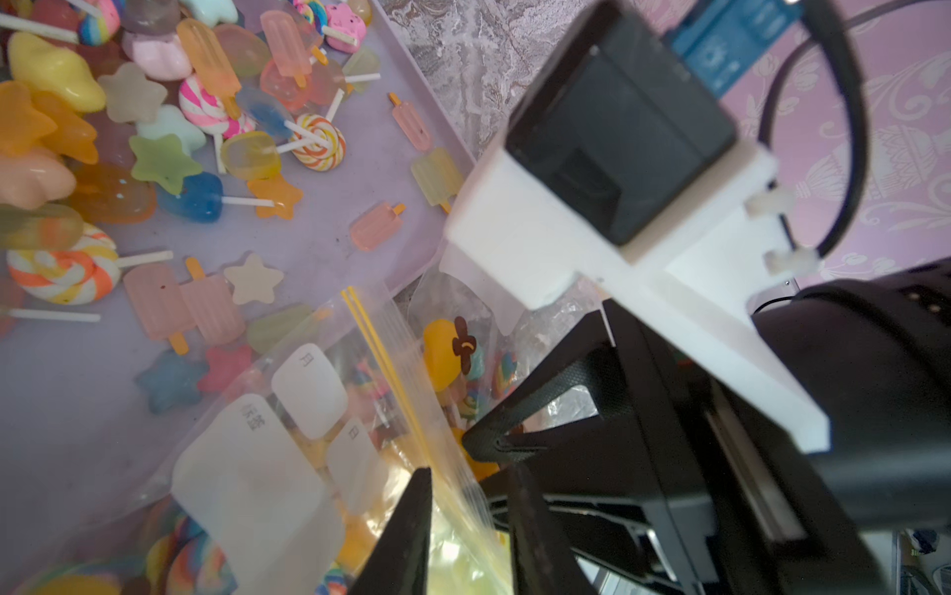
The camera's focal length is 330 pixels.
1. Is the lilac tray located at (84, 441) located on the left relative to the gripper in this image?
Yes
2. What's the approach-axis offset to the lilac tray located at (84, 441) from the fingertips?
Around 20 mm forward.
